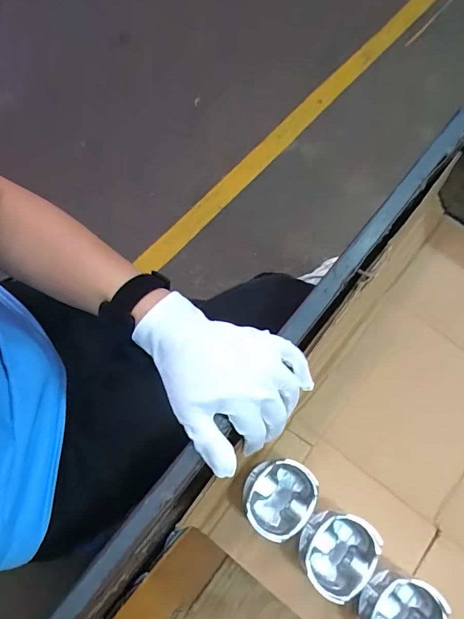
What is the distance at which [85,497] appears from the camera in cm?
39.8

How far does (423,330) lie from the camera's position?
0.49 metres

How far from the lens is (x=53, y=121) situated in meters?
0.89

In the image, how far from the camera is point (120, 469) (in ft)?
1.30

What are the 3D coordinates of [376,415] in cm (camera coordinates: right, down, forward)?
(19.6, 14.6, 51.5)

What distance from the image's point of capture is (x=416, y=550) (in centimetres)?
40.0

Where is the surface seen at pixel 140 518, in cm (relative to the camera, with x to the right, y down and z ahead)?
(-7.6, 17.5, 30.9)

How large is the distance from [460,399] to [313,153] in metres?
1.14

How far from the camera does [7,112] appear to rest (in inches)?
35.27

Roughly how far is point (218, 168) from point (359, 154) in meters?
0.47

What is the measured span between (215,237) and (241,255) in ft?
0.33

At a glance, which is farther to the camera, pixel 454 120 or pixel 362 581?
pixel 454 120

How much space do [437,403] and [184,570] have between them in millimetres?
397

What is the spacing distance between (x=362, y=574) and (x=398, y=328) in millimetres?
284

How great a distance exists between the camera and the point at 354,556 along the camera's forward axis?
0.36 meters

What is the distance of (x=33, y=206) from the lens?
351 mm

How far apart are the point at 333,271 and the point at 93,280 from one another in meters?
0.23

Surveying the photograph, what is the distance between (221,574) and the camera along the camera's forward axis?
486mm

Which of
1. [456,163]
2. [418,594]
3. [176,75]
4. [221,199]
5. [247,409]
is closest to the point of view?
[247,409]

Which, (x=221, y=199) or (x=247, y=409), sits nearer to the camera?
(x=247, y=409)

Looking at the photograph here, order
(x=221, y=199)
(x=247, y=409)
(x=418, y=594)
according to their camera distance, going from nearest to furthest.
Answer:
(x=247, y=409) → (x=418, y=594) → (x=221, y=199)

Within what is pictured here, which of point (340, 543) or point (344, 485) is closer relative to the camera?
point (340, 543)

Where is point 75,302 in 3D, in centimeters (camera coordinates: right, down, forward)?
(-14.5, -0.5, 36.0)
